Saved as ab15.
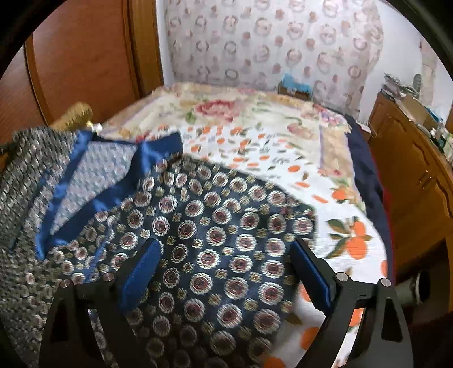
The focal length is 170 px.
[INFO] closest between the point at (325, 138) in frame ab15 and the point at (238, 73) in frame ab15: the point at (325, 138) in frame ab15
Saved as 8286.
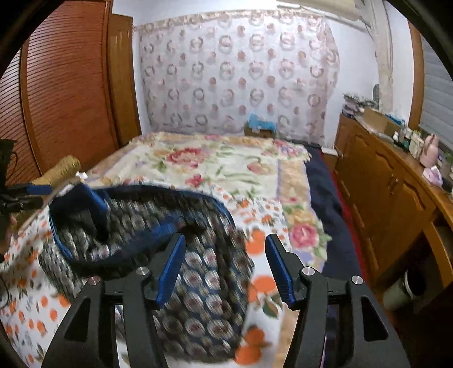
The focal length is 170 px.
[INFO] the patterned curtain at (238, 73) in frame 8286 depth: 4.9 feet
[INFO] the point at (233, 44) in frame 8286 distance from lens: 4.3 feet
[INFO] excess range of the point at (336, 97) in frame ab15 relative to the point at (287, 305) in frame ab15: 3.8 feet
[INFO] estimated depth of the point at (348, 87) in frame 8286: 4.2 feet
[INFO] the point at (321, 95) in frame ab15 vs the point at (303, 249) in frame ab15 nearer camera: the point at (303, 249) in frame ab15
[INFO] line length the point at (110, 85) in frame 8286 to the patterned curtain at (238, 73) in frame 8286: 4.0 feet
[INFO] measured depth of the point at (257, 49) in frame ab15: 4.0 feet
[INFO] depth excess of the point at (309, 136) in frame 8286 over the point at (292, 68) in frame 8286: 1.2 feet
